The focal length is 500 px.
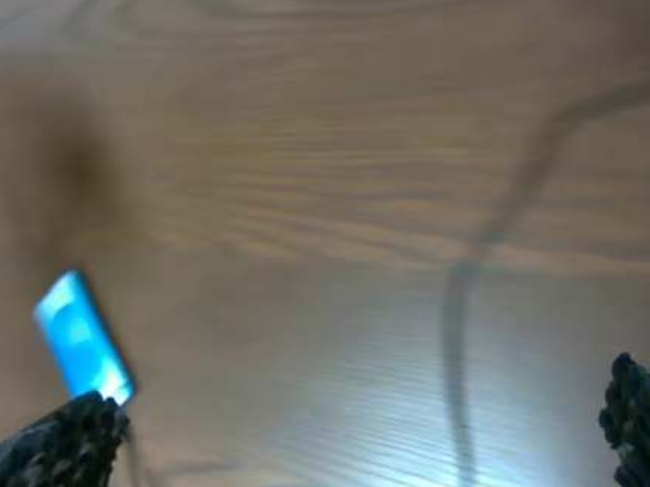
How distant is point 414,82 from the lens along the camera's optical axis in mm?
371

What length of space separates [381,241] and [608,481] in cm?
21.5

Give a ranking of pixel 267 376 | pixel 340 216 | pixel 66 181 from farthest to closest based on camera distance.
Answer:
pixel 66 181 → pixel 267 376 → pixel 340 216

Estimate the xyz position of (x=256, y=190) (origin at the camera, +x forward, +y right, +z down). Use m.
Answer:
(0.434, -0.059, -0.046)

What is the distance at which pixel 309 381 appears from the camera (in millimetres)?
402

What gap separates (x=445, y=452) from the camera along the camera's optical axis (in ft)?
1.145

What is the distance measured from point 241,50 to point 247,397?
310 millimetres

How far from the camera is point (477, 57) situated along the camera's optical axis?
35.0 centimetres

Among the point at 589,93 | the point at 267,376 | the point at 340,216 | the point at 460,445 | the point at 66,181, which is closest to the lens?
the point at 589,93

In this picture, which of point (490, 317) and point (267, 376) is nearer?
point (490, 317)

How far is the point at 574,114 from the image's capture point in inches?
12.54

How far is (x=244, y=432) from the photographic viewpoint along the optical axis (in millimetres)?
430

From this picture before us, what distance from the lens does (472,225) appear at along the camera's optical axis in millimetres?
347

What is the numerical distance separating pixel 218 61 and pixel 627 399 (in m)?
0.452

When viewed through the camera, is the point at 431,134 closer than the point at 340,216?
Yes

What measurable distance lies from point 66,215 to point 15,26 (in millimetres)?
262

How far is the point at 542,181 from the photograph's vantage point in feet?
1.070

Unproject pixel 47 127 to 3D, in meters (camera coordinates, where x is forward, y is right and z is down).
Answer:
(0.575, -0.319, -0.135)

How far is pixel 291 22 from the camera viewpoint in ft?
1.396

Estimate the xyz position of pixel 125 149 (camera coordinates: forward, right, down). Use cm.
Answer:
(51.4, -20.5, -9.7)

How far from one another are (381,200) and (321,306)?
0.098 m

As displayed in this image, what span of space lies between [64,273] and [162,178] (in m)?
0.170

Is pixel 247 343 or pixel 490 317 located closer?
pixel 490 317
